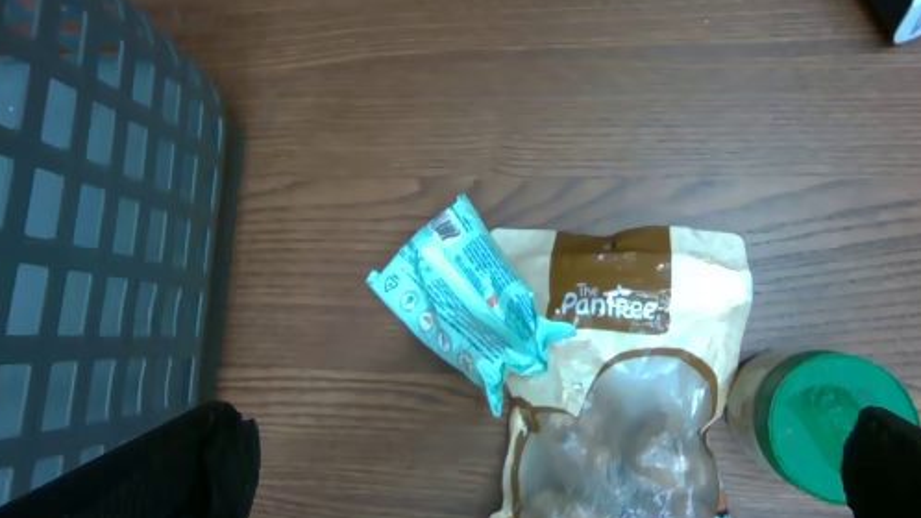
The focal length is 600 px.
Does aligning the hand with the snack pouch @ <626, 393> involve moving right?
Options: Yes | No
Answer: Yes
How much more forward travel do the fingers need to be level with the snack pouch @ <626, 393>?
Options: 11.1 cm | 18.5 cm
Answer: 18.5 cm
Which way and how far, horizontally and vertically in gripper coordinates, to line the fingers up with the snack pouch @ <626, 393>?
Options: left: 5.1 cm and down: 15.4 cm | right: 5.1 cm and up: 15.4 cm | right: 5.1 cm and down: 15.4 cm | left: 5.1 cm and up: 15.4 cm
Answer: right: 5.1 cm and down: 15.4 cm
